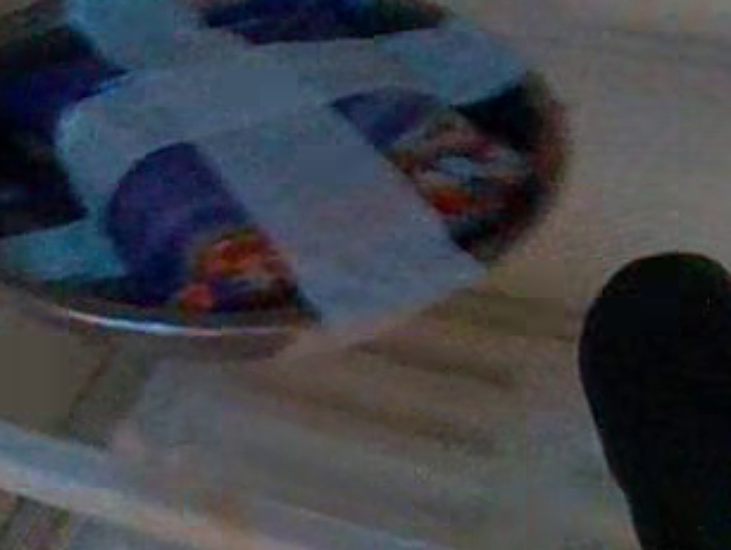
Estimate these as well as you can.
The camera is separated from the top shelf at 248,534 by six inches.
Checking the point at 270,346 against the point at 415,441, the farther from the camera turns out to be the point at 415,441.
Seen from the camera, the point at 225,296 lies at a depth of seven inches.
